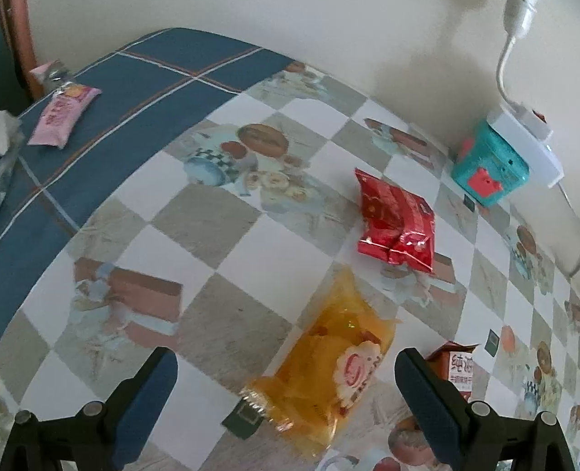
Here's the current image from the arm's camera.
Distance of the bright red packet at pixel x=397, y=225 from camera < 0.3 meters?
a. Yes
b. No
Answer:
a
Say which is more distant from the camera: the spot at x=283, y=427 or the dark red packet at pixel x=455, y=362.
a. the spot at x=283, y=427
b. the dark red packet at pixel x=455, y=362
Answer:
b
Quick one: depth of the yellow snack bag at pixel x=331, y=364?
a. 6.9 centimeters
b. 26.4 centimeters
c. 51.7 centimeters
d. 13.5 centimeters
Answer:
d
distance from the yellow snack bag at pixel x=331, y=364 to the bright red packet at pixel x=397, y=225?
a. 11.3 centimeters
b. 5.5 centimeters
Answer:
a
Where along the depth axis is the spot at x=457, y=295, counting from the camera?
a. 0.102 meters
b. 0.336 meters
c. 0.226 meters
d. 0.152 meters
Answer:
c
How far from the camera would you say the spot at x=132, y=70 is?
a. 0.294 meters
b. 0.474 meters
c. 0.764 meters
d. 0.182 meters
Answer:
a
